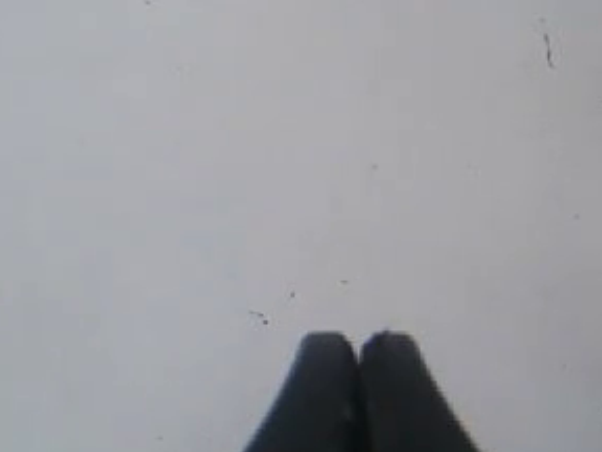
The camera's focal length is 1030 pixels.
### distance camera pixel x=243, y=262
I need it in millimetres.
403 millimetres.

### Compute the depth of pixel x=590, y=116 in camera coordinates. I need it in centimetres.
I'd estimate 47.9 centimetres.

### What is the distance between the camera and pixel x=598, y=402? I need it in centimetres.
It's about 36.7 centimetres away.

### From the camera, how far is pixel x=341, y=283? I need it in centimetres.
The camera is 39.8 centimetres from pixel x=341, y=283.

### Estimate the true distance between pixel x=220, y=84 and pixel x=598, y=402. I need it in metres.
Roughly 0.223 metres in a straight line.

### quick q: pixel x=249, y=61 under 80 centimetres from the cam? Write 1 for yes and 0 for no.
1

